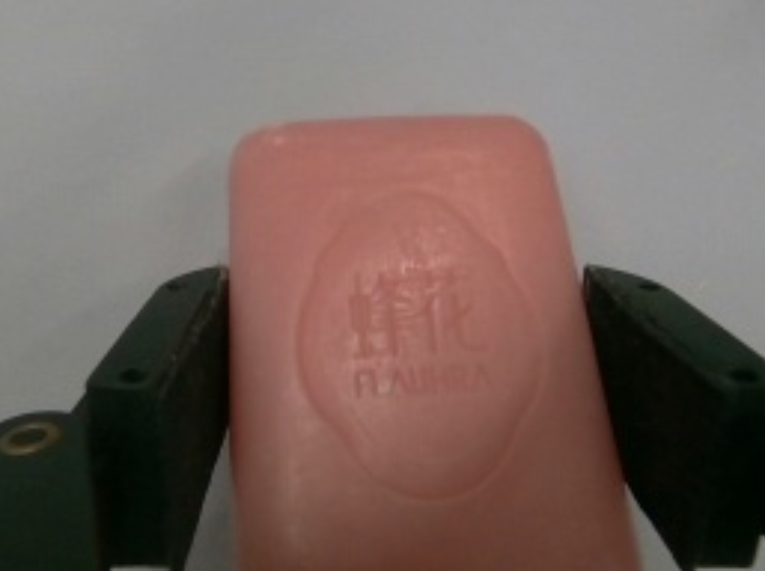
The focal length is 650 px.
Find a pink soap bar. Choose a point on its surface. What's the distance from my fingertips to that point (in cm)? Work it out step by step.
Where the fingertips would meet: pixel (391, 319), depth ≈ 11.4 cm
Pink soap bar: pixel (436, 518), depth ≈ 7.5 cm
Ahead = object depth - fingertip depth = 7.5 - 11.4 = -3.9 cm
Right of the fingertips ≈ 0.2 cm
Down from the fingertips ≈ 2.1 cm
Straight-line distance = √(ahead² + right² + down²) = √((-3.9)² + 0.2² + 2.1²) = 4.4 cm
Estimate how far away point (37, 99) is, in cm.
13.6
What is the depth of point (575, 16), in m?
0.15
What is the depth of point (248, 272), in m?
0.09
